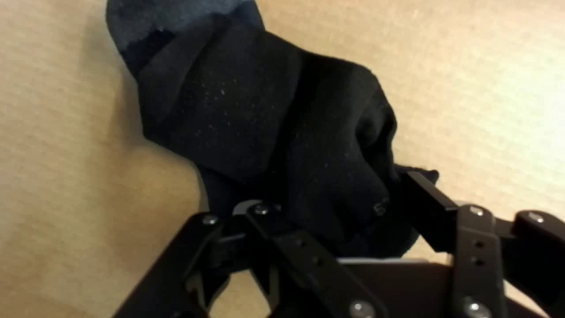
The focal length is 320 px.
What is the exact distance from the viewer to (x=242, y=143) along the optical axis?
0.541 ft

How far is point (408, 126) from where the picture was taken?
6.84 inches

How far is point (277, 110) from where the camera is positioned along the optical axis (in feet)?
0.53

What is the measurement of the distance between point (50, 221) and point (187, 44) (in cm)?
13.7

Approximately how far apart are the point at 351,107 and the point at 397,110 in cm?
3.5

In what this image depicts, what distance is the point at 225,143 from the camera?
165mm

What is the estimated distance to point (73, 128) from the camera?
0.19 metres

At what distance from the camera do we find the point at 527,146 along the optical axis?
0.557 ft

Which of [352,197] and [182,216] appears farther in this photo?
[182,216]

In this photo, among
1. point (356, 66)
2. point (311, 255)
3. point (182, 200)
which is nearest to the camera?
point (311, 255)

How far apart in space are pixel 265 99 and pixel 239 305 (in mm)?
119

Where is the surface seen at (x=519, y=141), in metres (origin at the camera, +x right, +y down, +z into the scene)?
(0.123, -0.010, 0.170)

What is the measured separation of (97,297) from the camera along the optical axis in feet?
0.64

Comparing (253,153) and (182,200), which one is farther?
(182,200)

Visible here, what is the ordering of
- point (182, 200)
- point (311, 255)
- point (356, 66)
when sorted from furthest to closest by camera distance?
point (182, 200) > point (356, 66) > point (311, 255)

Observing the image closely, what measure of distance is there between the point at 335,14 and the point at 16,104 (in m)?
0.19

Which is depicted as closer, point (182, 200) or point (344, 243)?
point (344, 243)

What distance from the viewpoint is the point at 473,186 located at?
173mm

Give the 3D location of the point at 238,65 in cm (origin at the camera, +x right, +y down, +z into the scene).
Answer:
(-2.3, -4.7, 16.0)

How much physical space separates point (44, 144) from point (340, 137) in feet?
0.57

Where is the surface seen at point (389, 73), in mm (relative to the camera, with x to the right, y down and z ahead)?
(56, -46, 172)

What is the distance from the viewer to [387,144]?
16.3 centimetres

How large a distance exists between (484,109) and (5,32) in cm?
27.3
